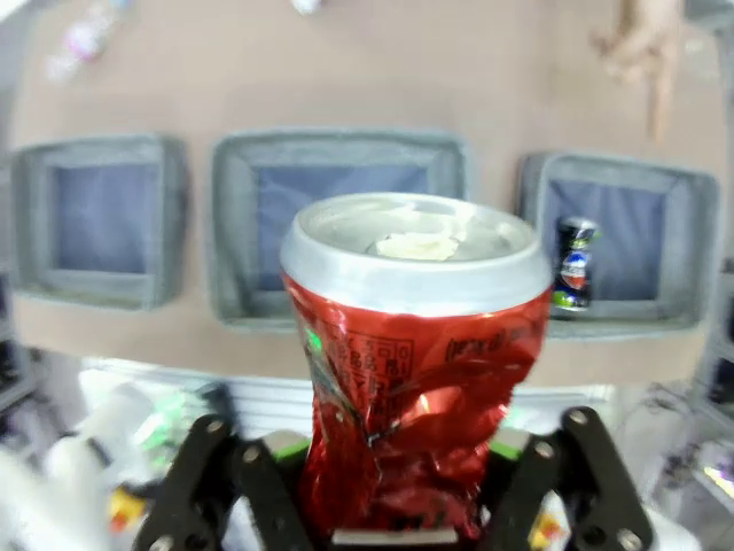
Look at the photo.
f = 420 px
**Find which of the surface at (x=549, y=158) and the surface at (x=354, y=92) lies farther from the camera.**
surface at (x=354, y=92)

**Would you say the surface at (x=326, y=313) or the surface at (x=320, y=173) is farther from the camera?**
surface at (x=320, y=173)

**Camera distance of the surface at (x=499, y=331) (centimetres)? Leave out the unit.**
8

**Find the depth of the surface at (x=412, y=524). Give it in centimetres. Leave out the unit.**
9

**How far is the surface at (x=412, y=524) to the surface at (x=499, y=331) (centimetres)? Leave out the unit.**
5

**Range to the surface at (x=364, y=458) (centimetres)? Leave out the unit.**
9

